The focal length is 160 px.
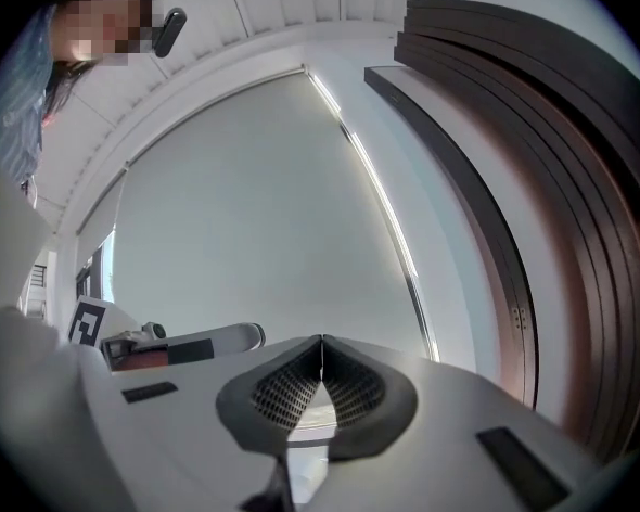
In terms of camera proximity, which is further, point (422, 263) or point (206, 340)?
point (422, 263)

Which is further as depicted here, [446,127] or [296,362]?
[446,127]

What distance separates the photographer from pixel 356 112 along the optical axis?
0.538m

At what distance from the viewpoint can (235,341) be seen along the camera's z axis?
0.117 metres

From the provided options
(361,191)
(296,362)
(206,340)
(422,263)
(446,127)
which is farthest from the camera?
(361,191)

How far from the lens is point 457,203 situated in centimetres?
32.0

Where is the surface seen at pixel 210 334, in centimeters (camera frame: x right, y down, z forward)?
(-8.8, 6.4, 11.2)

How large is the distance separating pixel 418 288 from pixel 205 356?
0.640 m

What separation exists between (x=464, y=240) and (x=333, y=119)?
0.875 meters

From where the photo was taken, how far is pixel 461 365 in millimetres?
339

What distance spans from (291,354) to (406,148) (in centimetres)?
53.9

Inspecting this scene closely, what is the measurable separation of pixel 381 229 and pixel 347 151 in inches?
16.51

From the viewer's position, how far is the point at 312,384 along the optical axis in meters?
0.091

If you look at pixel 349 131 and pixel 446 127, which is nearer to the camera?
pixel 446 127

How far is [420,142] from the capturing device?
36.2 centimetres

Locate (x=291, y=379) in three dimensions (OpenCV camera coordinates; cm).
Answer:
(-1.5, 6.3, 7.2)

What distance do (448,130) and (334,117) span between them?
0.708 metres

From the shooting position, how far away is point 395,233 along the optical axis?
23.46 inches

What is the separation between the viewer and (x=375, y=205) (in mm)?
652

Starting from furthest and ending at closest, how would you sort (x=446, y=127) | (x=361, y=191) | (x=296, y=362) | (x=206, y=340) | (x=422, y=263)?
(x=361, y=191), (x=422, y=263), (x=446, y=127), (x=206, y=340), (x=296, y=362)

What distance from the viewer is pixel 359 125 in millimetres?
568

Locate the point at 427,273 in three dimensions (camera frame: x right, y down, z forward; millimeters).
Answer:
(346, 59, 466)

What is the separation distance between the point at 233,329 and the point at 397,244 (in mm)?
611
